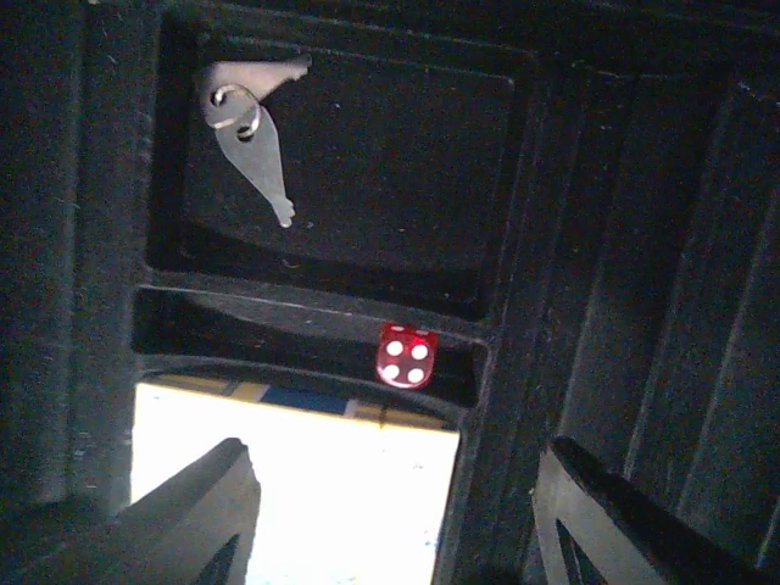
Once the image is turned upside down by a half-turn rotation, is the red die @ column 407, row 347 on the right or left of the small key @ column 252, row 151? left
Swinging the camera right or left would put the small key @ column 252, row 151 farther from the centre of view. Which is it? right
